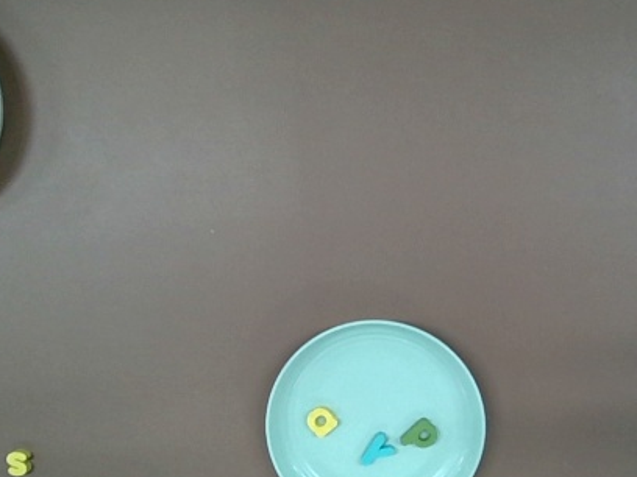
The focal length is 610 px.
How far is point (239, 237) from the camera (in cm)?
55.2
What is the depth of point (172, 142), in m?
0.545
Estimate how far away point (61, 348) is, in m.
0.574
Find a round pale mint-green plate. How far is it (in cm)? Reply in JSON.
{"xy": [383, 374], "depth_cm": 55.6}
